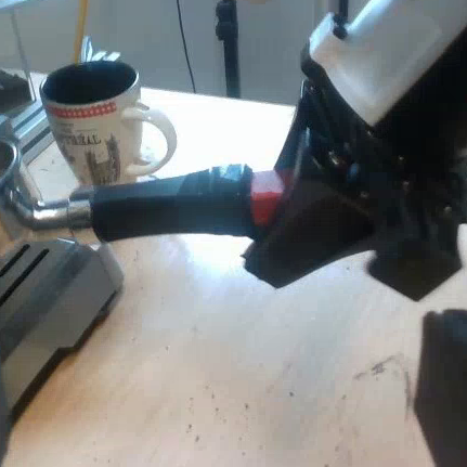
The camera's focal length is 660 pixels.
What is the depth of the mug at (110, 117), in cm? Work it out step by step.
Actual span ≈ 7.5 cm
Endpoints: (57, 145), (140, 103)
Span in the image = √((140 - 57)² + (145 - 103)²) = 93 px
Depth = focal length × actual span / span in the image = 660 × 7.5 / 93 = 53.2 cm
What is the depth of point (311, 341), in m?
0.424
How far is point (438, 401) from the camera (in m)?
0.110
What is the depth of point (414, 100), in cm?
21.7
